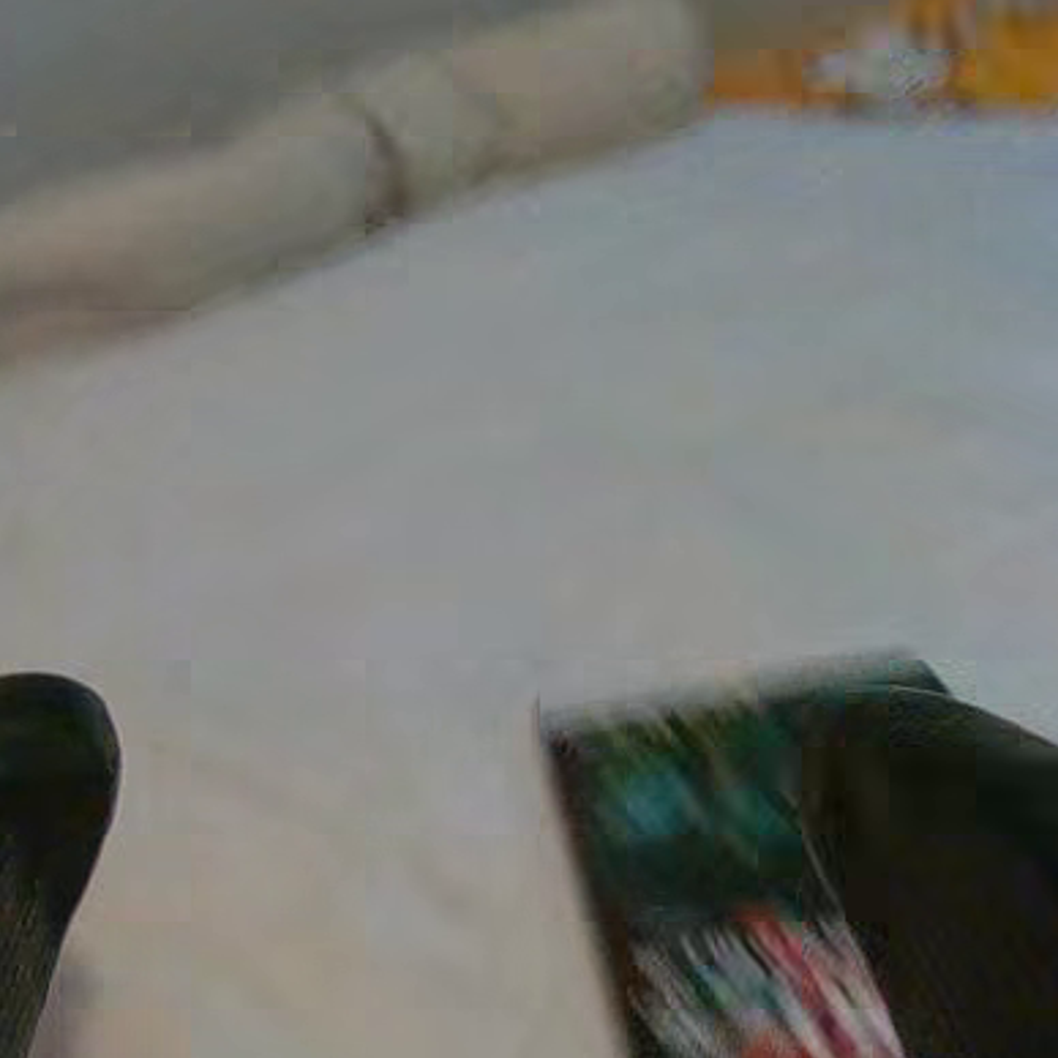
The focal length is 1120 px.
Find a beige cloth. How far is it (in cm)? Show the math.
Pixel: (88, 260)
Edges: (262, 117), (314, 255)
Apparent span = √((314 - 262)² + (255 - 117)²) = 147 px
Physical span ≈ 13.4 cm
Distance = focal length × physical span / apparent span = 1120 × 13.4 / 147 = 102.1 cm
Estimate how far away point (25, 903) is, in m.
0.082
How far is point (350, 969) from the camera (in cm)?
36.3
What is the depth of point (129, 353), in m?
0.919
